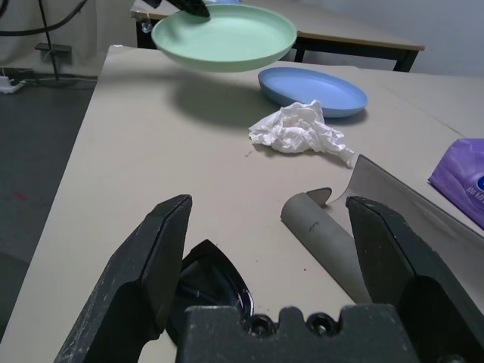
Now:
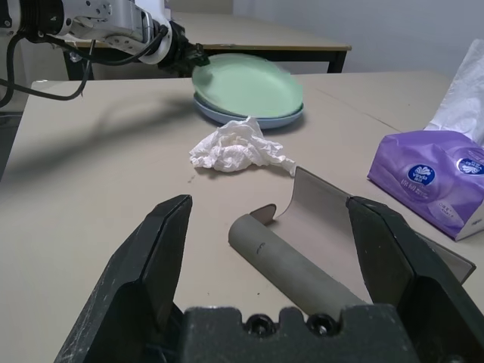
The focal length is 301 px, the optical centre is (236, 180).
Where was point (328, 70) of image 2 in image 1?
[395, 68]
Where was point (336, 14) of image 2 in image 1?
[414, 10]
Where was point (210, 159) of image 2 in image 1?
[270, 137]
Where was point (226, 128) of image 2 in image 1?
[290, 109]
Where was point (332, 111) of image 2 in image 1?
[396, 109]
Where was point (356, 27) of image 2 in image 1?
[434, 26]
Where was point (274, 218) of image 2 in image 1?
[328, 203]
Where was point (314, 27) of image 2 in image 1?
[386, 22]
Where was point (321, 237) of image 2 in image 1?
hidden
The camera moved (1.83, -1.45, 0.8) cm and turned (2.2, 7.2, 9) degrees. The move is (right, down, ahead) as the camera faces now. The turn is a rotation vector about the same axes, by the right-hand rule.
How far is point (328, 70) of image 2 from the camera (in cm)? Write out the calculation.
Same point in image 1: (395, 68)
Lens distortion: small
Corrected for the turn = (395, 68) rotated by (-2.2, -7.2, -9) degrees = (331, 67)
Disparity in x = 331 - 328 = 3 px, too small to triangulate
Depth by eye ≈ 145.6 cm
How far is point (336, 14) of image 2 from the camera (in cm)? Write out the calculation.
Same point in image 1: (414, 10)
Lens distortion: small
Corrected for the turn = (414, 10) rotated by (-2.2, -7.2, -9) degrees = (338, 13)
Disparity in x = 338 - 336 = 2 px, too small to triangulate
Depth by eye ≈ 179.3 cm
